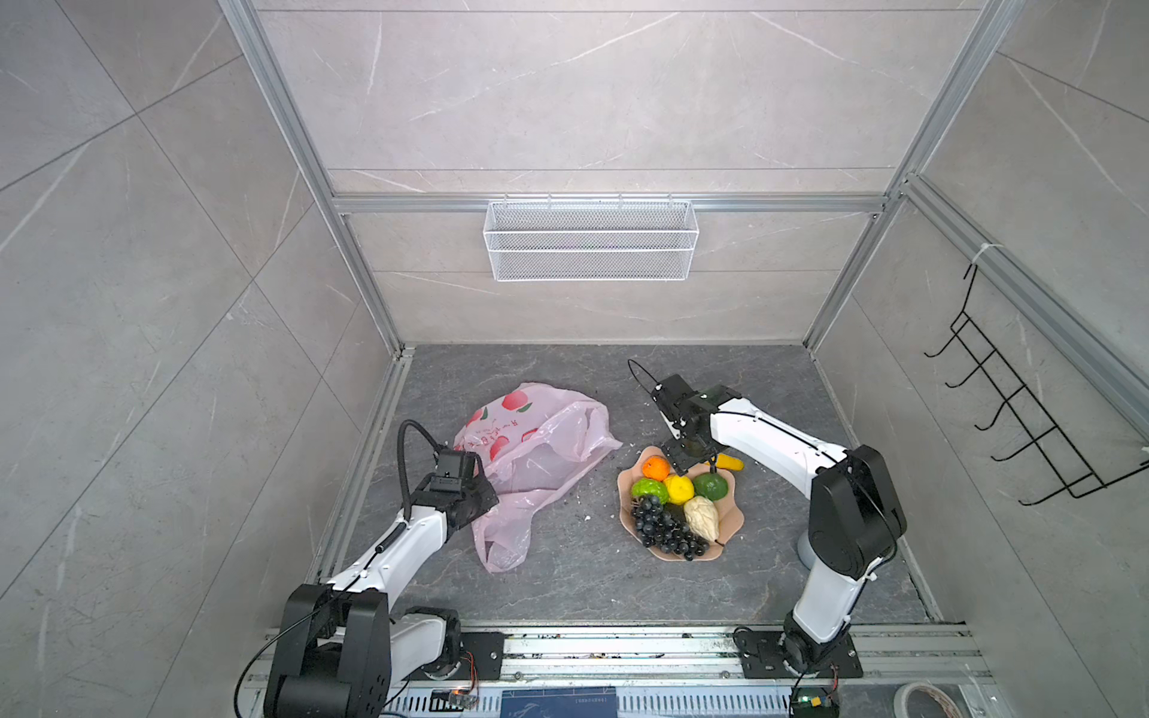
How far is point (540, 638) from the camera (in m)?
0.782
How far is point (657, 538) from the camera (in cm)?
80.0
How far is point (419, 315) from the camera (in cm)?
119.0
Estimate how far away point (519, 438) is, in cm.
91.8
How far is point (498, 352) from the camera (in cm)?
121.3
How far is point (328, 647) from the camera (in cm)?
46.0
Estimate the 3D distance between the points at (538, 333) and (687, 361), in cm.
42.2
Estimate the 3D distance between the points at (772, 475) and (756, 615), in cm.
30.3
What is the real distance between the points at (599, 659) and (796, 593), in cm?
38.7
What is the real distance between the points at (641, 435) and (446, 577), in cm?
51.4
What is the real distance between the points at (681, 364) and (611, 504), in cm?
45.2
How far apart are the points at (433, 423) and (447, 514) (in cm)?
48.1
